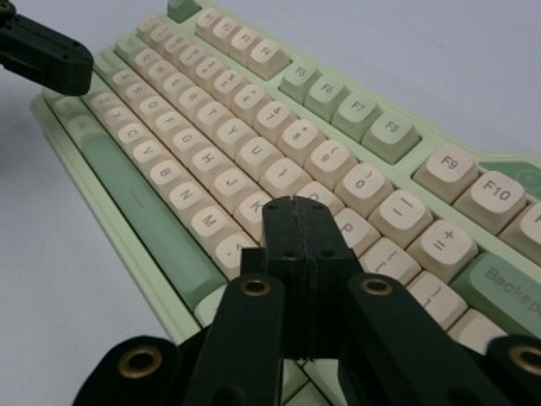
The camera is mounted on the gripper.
Where along the depth axis is the Backspace key at pixel (531, 303), counting from the camera in inches?
4.5 inches
Give the depth of the surface at (391, 185) relative to the camera. Use inches.
5.9 inches
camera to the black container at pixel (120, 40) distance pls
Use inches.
This image doesn't seem to have a black container in it.
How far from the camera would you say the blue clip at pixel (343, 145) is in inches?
I don't see any blue clip in this image.
